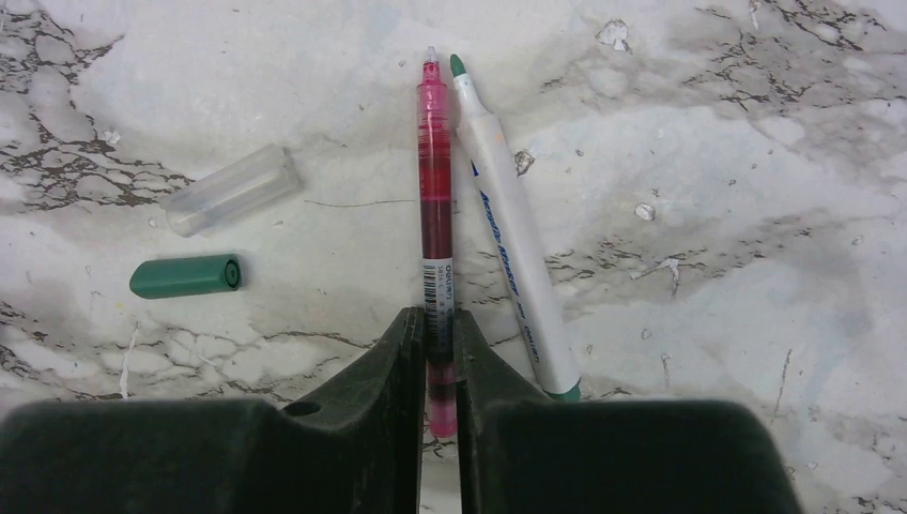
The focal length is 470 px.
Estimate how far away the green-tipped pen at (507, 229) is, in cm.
14.2
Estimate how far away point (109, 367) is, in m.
0.16
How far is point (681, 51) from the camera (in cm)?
13.6
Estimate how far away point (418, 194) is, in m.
0.15
